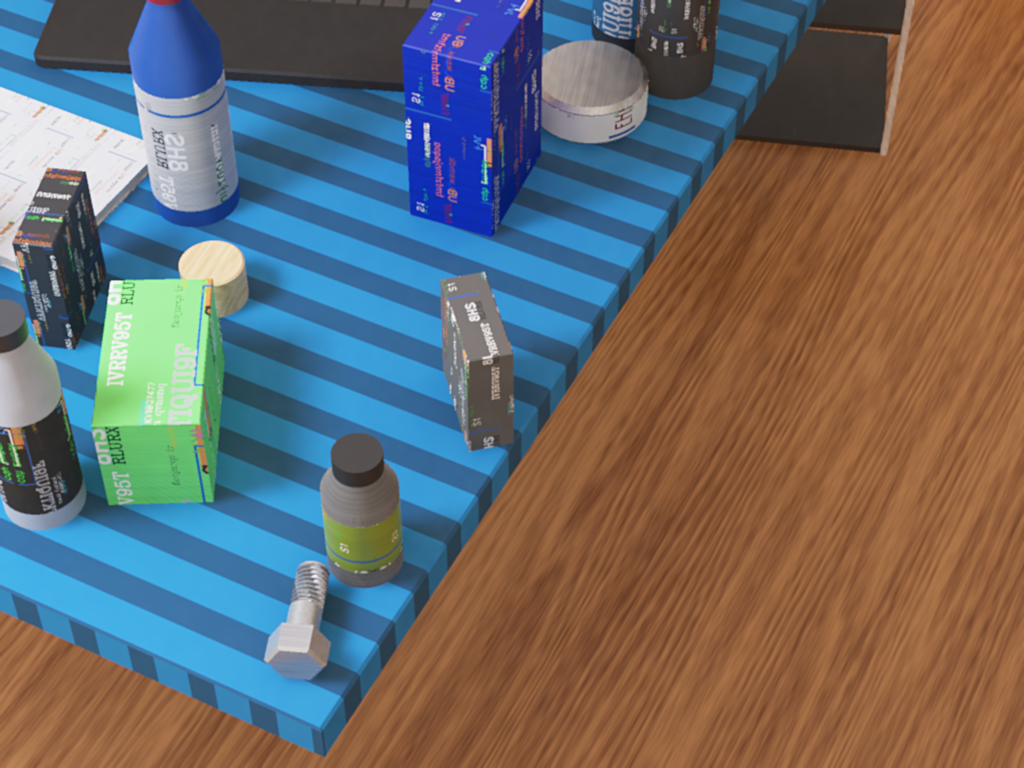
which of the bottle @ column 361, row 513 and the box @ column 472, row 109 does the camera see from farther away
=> the box
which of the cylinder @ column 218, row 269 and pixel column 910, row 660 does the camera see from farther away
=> pixel column 910, row 660
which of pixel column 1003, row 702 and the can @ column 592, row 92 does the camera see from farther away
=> pixel column 1003, row 702
